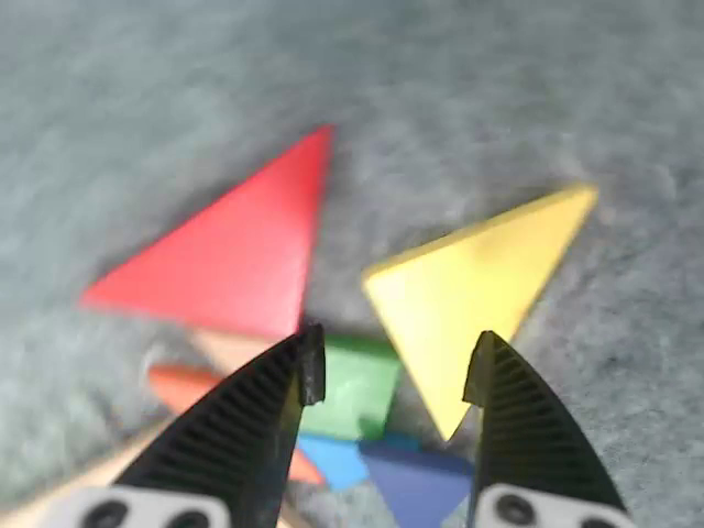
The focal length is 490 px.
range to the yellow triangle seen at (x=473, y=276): 5.8 inches
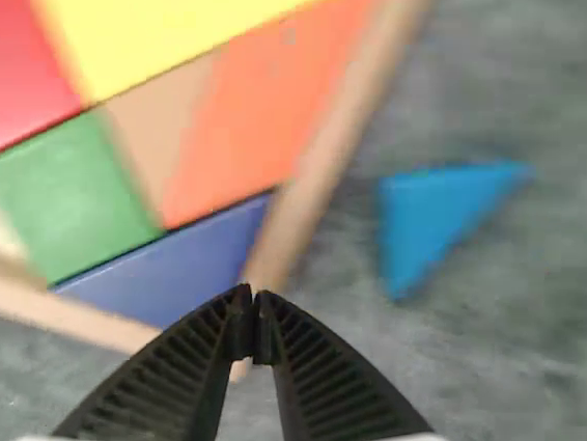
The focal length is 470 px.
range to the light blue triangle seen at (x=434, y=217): 5.0 inches
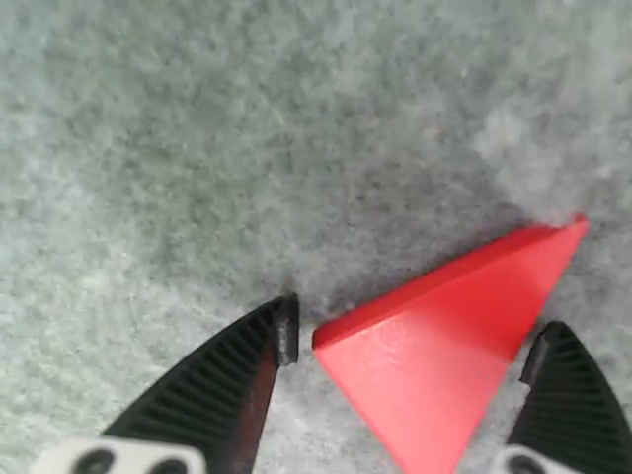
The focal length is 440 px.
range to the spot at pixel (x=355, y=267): 4.3 inches
